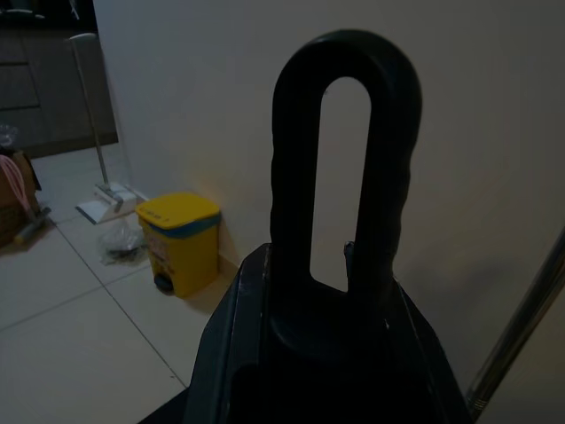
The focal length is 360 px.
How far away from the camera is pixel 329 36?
66mm

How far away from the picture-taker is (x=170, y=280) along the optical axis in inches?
41.24

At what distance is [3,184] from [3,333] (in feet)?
1.747

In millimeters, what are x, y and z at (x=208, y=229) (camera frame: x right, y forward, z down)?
(-207, 1023, 48)

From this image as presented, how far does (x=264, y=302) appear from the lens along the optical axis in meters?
0.072

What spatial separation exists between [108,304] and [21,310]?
222 mm

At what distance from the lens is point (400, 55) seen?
6.8 centimetres

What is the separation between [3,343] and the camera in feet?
2.921

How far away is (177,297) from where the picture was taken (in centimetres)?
105.1

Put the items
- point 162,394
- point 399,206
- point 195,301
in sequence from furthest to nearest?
1. point 195,301
2. point 162,394
3. point 399,206

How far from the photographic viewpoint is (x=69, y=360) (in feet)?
2.813

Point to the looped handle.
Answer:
(344, 176)

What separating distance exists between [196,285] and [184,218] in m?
0.219

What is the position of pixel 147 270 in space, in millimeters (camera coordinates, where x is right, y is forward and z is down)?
(-430, 1156, 188)

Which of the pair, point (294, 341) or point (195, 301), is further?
point (195, 301)

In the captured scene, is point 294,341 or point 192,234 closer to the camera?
point 294,341

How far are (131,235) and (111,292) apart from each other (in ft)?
0.688

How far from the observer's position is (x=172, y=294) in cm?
106.2
